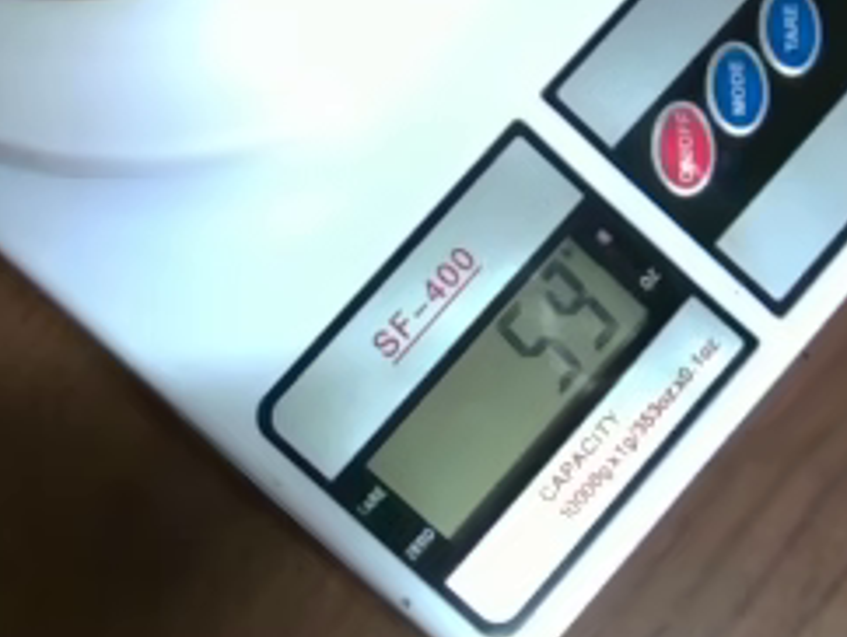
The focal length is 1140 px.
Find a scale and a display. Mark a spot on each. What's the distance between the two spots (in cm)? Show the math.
Scale: at (456, 180), depth ≈ 18.8 cm
Display: at (544, 351), depth ≈ 18.8 cm
Difference across the image ≈ 3.2 cm
Depth difference = 18.8 - 18.8 = 0.0 cm
Straight-line distance = sqrt(difference across the image^2 + depth difference^2) = sqrt(3.2^2 + 0.0^2) = 3.2 cm
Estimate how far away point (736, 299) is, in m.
0.191
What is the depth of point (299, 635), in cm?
19.9
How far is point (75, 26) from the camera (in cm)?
17.1
